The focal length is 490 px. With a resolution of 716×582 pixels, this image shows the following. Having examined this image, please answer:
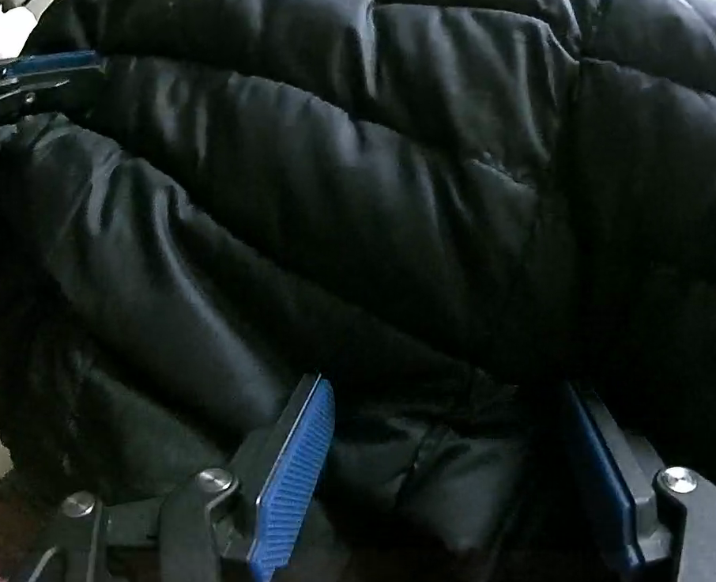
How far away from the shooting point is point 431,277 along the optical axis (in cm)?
11.6

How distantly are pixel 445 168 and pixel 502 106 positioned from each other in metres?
0.022

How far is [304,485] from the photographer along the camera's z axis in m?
0.090

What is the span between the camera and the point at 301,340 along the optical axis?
0.124 meters

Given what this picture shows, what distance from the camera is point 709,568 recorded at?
0.143ft

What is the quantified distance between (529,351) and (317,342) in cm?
5.2

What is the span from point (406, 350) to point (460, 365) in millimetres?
13

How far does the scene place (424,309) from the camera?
11.7 cm

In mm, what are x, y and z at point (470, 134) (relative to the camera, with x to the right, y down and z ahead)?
(28, -39, 114)

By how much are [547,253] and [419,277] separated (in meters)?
0.032

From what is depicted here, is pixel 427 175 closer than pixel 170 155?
Yes

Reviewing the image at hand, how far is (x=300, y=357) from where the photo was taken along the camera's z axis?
12.5 centimetres

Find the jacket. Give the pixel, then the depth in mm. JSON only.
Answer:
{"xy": [441, 107], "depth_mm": 117}

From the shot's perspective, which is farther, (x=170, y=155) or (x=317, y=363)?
(x=170, y=155)

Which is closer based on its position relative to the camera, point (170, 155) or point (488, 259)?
point (488, 259)

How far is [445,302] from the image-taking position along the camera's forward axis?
0.379ft

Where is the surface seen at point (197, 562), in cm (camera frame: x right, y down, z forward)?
(-2.3, 3.7, 5.7)

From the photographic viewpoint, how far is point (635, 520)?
5.8cm
